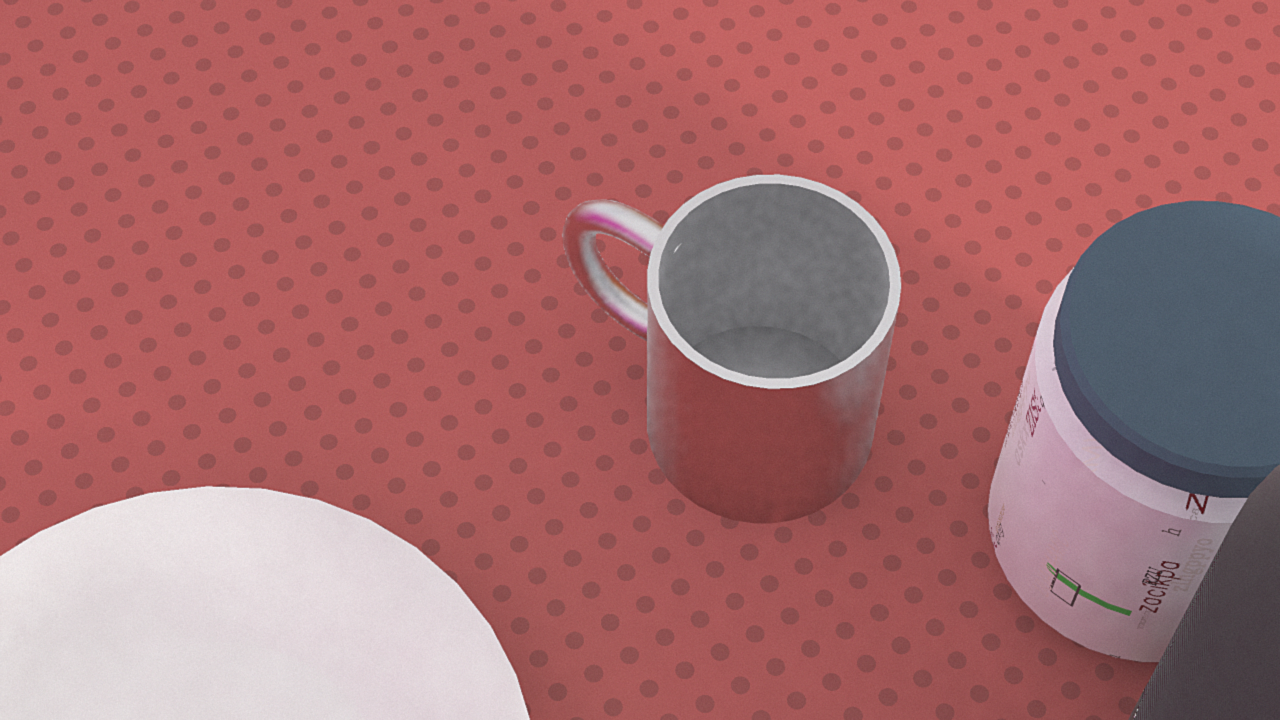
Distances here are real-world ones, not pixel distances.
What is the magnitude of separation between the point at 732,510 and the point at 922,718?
8.2 cm

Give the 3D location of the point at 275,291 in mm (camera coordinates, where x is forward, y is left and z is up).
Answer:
(696, 116, 22)

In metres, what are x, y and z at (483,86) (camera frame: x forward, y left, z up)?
(0.737, 0.053, 0.092)

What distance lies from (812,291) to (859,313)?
2.0cm

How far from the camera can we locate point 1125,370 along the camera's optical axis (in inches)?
21.53

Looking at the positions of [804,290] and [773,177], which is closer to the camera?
[773,177]

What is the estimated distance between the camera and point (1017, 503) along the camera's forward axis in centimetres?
60.9

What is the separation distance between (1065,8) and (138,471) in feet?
1.143

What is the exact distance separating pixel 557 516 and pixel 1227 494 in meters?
0.205

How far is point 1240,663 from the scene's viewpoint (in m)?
0.378

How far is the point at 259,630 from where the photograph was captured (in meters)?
0.630

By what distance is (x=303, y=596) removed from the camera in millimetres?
630

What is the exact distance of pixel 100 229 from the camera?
0.708 meters

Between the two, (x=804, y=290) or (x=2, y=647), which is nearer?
(x=2, y=647)

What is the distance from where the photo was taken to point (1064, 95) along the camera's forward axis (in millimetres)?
735

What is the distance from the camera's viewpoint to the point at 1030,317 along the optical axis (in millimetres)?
691

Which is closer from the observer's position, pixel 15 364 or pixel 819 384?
pixel 819 384
